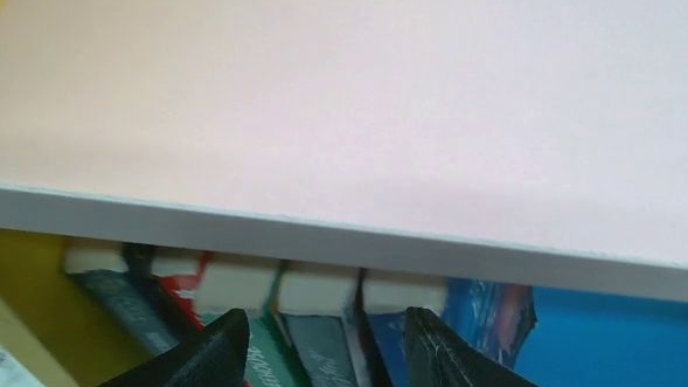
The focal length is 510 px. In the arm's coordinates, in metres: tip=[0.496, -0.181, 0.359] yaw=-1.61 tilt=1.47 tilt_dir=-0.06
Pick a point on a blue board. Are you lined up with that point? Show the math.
Blue board: at (625, 354)
Going straight down, the gripper lands at: (325, 318)
Offset right in the image ≈ 0.261 m
Offset up in the image ≈ 0.085 m, after correcting for the viewing angle (in raw pixels, the point is below the landing spot)
Image right, in the arm's axes = (cos(yaw), sin(yaw)) = (cos(-1.61), sin(-1.61)) = (-0.039, -0.999)
Image up, in the arm's axes = (-sin(yaw), cos(yaw)) = (0.999, -0.039)
Move = offset right * image right + offset up * image up = 0.261 * (-0.039, -0.999) + 0.085 * (0.999, -0.039) = (0.075, -0.264) m
Goal = tip + move = (0.496, -0.181) + (0.075, -0.264) = (0.571, -0.445) m
Length of the move = sqrt(0.075^2 + (-0.264)^2) = 0.274 m
Lined up (within 0.02 m)? 0.274 >= 0.02, so no
